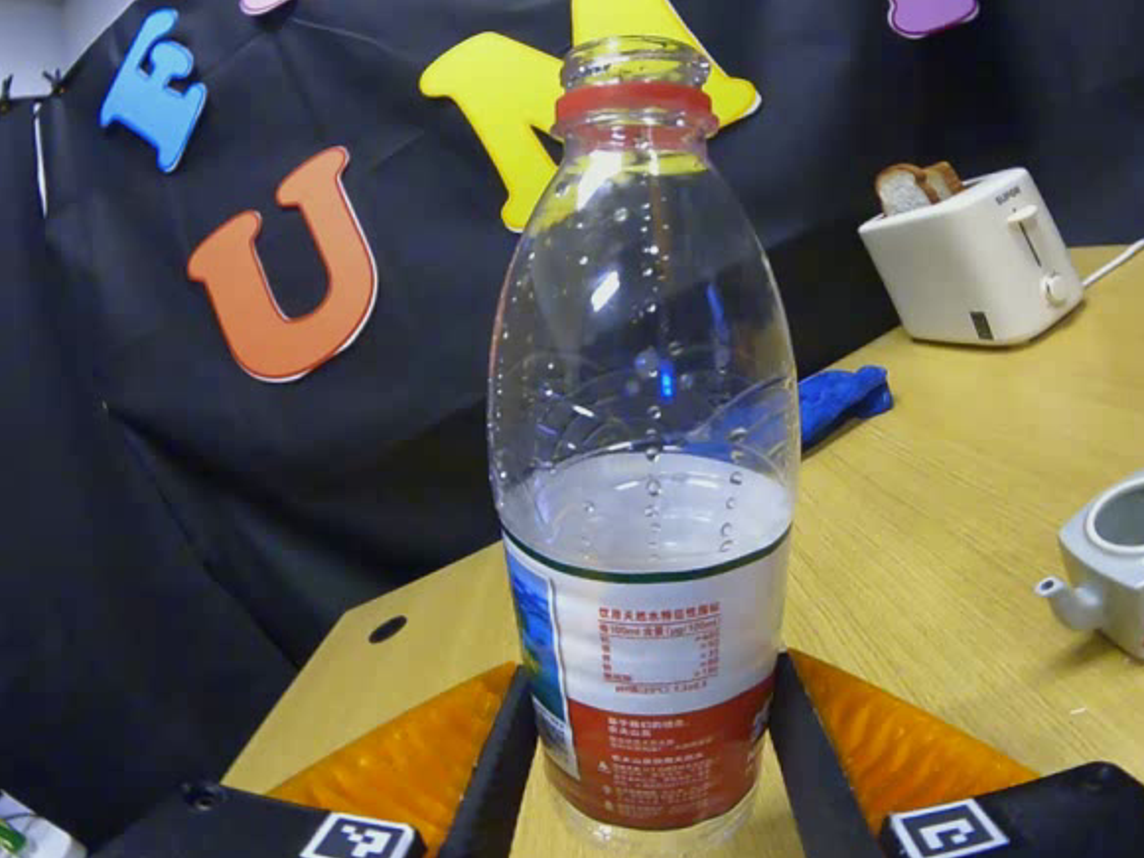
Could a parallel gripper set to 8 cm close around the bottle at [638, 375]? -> yes
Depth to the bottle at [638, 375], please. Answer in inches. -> 3.7
